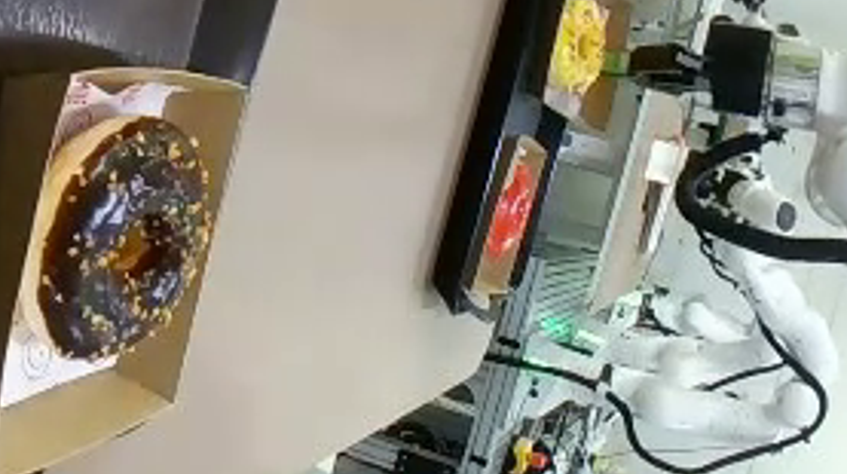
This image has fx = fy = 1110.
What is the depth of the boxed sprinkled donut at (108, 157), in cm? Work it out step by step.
Actual size ≈ 14.8 cm
Opposite edges: (40, 470), (129, 70)
Size in pixels = √((129 − 40)² + (470 − 70)²) = 410 px
Depth = focal length × actual size ÷ size in pixels = 1110 × 14.8 ÷ 410 = 40.1 cm
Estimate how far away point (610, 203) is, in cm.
263.3
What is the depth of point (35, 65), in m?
0.370
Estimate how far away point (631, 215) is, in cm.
269.6
